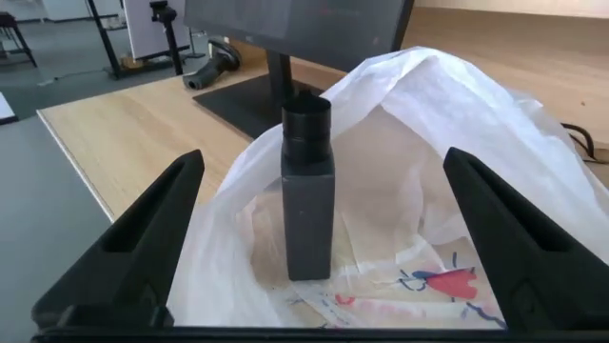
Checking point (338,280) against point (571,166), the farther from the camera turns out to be point (338,280).
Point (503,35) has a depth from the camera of 408 mm.
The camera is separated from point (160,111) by 540 mm.
